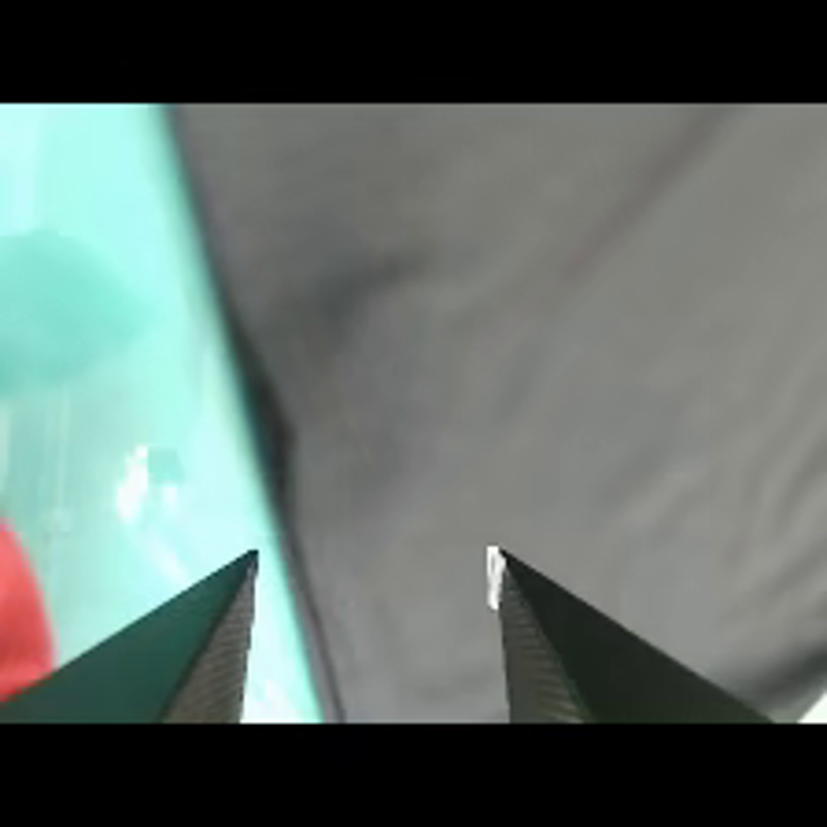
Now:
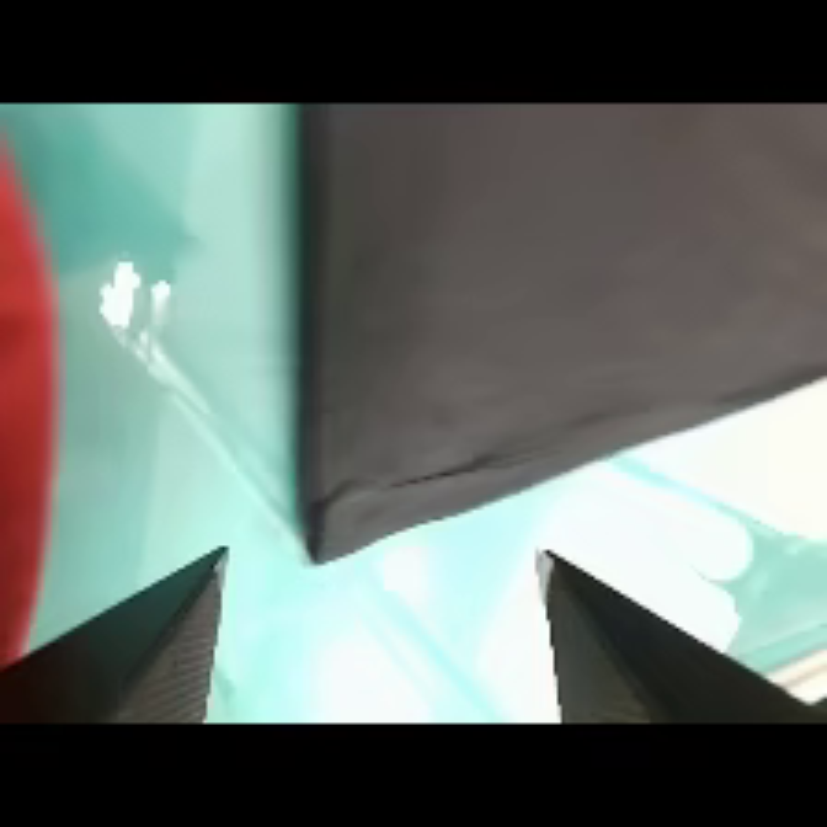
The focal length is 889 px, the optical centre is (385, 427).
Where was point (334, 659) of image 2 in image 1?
out of view
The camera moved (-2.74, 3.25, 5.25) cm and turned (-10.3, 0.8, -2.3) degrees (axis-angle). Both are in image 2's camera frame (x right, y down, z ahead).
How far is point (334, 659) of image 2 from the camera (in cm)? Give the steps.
Match in image 1: out of view, so can't triangulate
Estimated depth ≈ 30.8 cm
